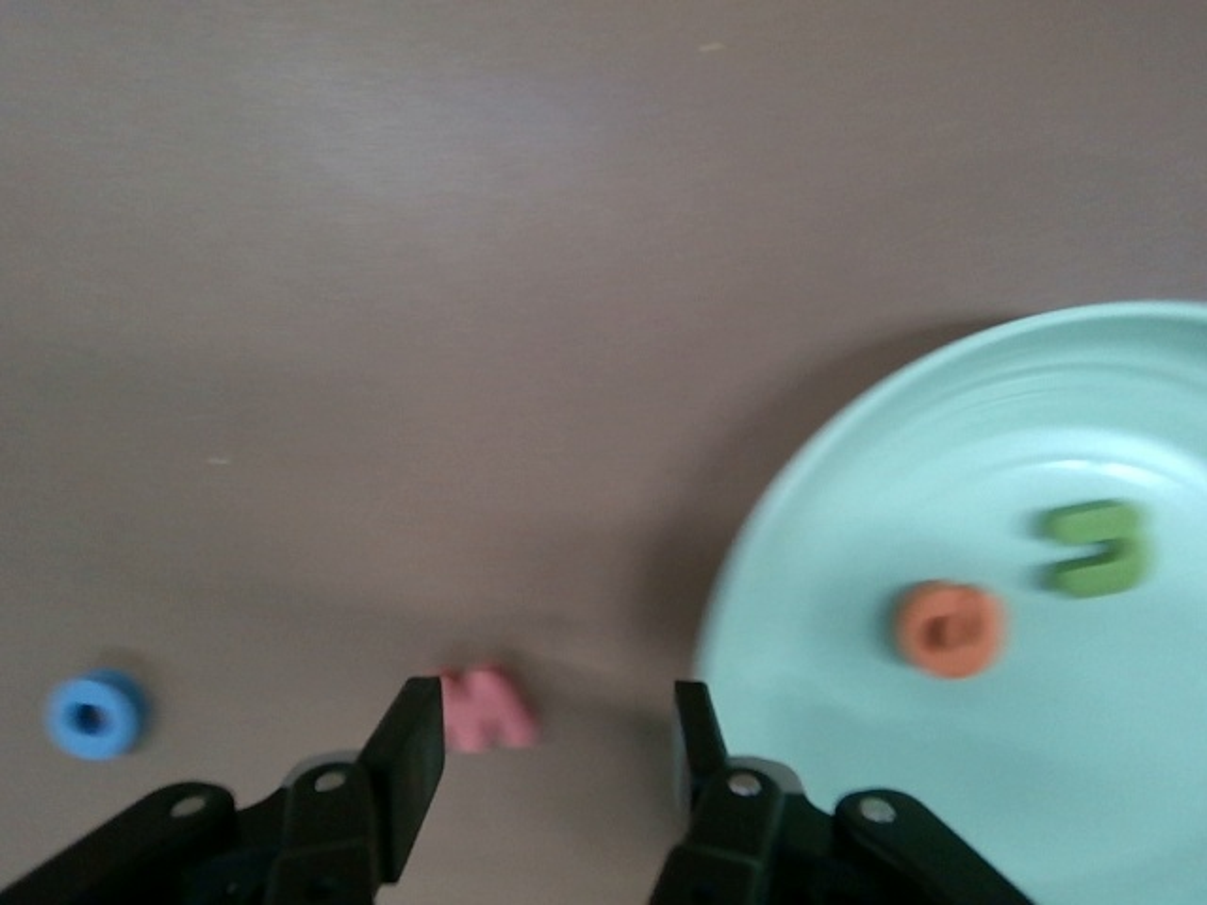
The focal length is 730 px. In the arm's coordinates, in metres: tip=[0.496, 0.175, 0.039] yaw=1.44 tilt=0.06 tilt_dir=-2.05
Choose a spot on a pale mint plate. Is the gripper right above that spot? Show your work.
Pale mint plate: pixel (851, 549)
Spot straight below the gripper: (578, 648)
Offset right in the image ≈ 0.074 m
Offset up in the image ≈ 0.031 m
Image right, in the arm's axes = (cos(yaw), sin(yaw)) = (cos(1.44), sin(1.44)) = (0.130, 0.991)
Image up, in the arm's axes = (-sin(yaw), cos(yaw)) = (-0.991, 0.130)
Move = offset right × image right + offset up × image up = 0.074 × (0.130, 0.991) + 0.031 × (-0.991, 0.130) = (-0.021, 0.077) m
Goal = tip + move = (0.496, 0.175) + (-0.021, 0.077) = (0.475, 0.252) m
Length of the move = √((-0.021)² + 0.077²) = 0.080 m
Lined up (within 0.02 m)? 0.080 ≥ 0.02, so no
